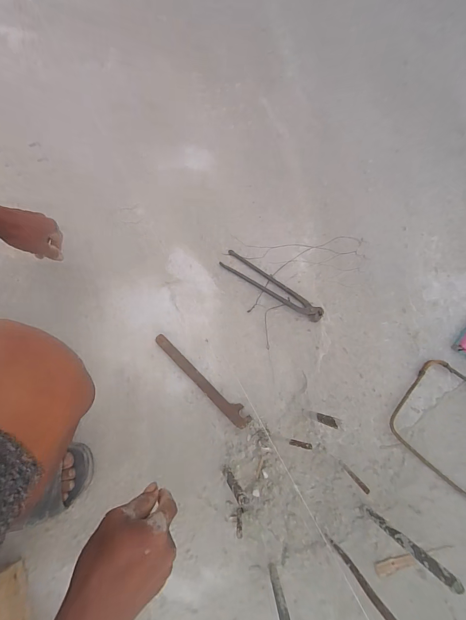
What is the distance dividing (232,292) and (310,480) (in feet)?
1.286

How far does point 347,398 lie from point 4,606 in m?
0.671

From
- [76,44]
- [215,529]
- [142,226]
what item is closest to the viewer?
[215,529]

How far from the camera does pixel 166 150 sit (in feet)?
2.666

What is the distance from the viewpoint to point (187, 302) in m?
0.660

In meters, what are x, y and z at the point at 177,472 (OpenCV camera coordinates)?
(-0.104, 0.304, 0.572)

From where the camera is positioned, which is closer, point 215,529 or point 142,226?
point 215,529

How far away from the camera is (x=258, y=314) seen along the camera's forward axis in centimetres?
64.4

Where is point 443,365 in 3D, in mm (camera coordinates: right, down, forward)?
(420, 110, 609)

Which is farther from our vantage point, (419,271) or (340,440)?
(419,271)

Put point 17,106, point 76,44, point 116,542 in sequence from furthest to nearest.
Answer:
point 76,44
point 17,106
point 116,542

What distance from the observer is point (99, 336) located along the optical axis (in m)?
0.645

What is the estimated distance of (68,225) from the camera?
2.433ft

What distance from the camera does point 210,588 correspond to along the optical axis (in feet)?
1.700

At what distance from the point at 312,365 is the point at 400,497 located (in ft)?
0.888

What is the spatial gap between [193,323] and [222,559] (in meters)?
0.427

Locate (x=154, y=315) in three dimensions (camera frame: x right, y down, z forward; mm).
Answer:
(-169, 12, 655)

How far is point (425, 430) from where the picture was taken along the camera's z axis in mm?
583

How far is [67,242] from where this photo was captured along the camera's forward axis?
28.83 inches

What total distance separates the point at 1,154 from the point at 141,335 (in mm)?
654

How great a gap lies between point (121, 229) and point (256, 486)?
24.61 inches

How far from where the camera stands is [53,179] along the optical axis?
80.2cm
